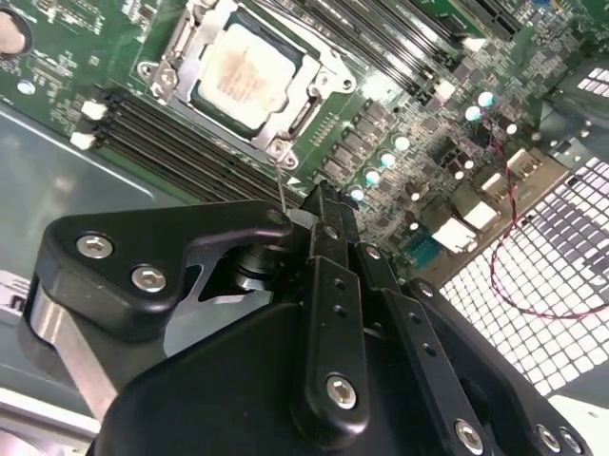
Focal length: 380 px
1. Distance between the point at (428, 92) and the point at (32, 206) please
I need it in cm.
20.3
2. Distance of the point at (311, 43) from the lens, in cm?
19.4
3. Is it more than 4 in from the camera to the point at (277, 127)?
Yep.
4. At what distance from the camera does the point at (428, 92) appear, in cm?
19.4
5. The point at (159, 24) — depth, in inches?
7.5
